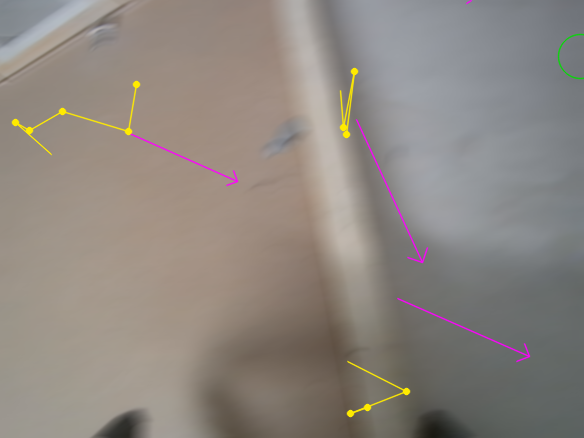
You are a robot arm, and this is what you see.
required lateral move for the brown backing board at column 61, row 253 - left
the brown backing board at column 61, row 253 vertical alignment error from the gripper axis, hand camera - 21 mm up
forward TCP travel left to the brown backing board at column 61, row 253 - 82 mm
